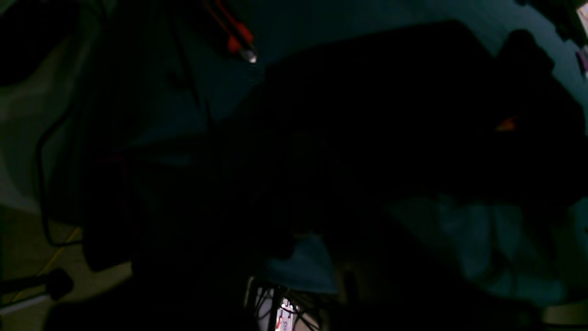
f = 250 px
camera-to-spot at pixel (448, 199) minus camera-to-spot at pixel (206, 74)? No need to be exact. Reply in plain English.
Just about 2 in.
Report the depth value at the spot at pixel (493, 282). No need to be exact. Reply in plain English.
Depth: 11 in.
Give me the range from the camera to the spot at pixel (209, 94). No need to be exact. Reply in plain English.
Its depth is about 10 in.
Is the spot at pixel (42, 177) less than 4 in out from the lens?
no
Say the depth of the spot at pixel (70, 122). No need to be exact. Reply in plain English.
Close to 8 in.
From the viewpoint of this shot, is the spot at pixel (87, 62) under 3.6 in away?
no
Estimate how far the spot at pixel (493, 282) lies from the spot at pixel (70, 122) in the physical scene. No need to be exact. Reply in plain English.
Looks like 18 in.
